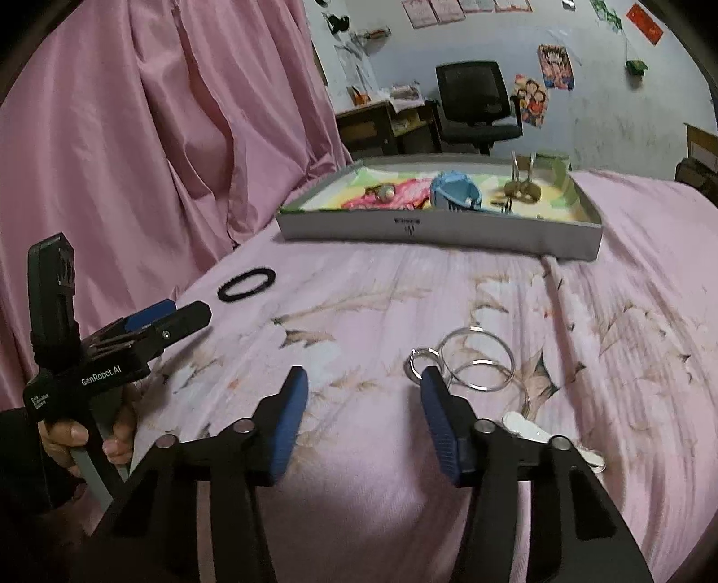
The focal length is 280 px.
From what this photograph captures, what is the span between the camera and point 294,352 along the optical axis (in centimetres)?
14.8

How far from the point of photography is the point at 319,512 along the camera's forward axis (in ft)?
0.27

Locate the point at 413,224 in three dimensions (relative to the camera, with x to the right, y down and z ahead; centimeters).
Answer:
(4.6, -6.9, 23.6)

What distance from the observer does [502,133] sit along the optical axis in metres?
1.17

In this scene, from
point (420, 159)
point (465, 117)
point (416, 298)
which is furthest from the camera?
point (465, 117)

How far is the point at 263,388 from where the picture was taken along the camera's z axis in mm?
129

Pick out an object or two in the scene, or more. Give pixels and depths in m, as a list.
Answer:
- blue clip [453,191]: 0.277 m
- white clip [530,428]: 0.097 m

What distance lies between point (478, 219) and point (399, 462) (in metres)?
0.19

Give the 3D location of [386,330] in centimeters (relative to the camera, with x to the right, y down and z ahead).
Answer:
(1.5, 1.6, 16.0)

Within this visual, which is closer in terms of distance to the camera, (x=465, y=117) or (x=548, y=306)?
(x=548, y=306)

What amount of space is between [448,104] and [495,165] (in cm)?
155.8

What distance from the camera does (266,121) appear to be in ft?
2.37

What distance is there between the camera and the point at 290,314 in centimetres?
17.9

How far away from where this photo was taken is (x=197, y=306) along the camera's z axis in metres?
0.16

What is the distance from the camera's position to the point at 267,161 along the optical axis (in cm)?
76.0

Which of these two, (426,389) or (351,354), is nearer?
(426,389)

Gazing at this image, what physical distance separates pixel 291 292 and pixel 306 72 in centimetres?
100.8

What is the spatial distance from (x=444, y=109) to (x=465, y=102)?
0.520 ft
